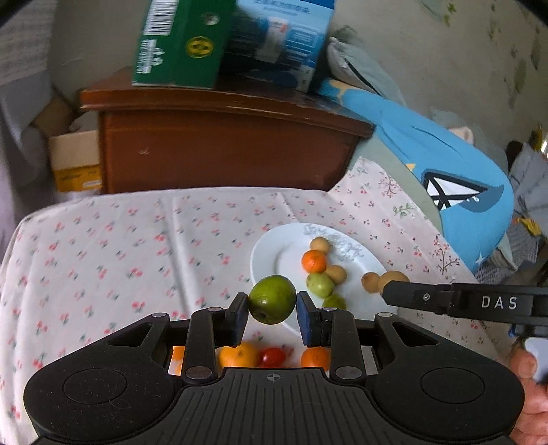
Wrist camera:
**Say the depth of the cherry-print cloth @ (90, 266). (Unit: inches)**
9.3

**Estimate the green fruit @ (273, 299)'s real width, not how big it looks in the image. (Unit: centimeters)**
3.0

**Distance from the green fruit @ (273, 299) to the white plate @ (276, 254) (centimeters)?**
18.8

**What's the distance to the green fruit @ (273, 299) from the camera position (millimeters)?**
140

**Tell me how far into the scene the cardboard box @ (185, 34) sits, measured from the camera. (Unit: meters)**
0.224

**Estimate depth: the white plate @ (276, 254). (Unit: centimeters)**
32.7

